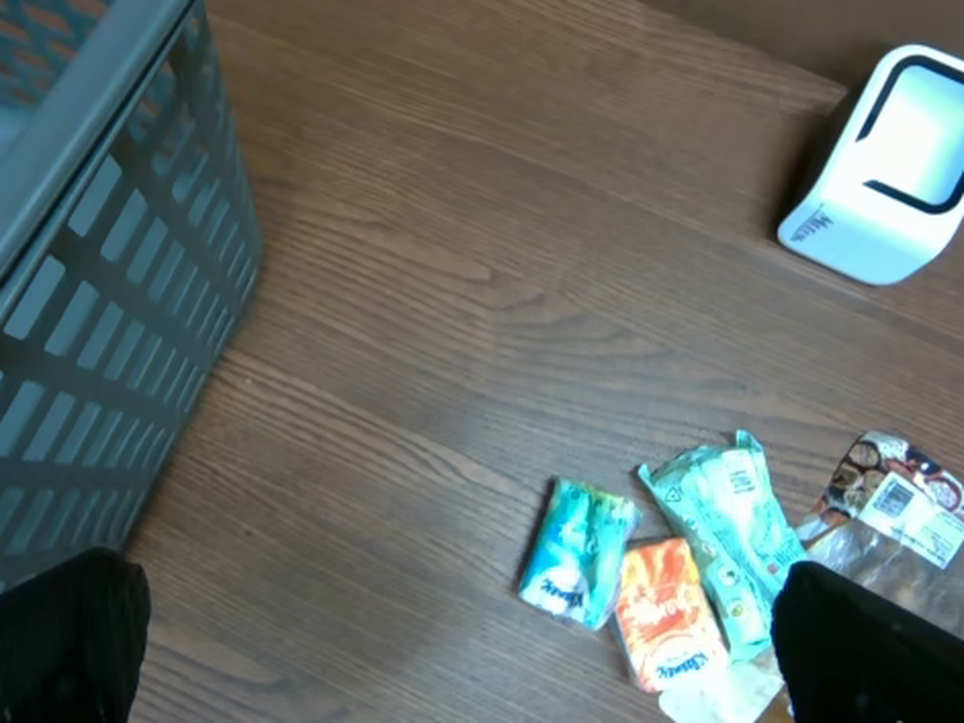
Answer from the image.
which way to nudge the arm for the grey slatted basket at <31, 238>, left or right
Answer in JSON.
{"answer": "left"}
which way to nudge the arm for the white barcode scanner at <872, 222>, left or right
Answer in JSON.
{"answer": "right"}
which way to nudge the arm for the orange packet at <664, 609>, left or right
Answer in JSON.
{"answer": "right"}
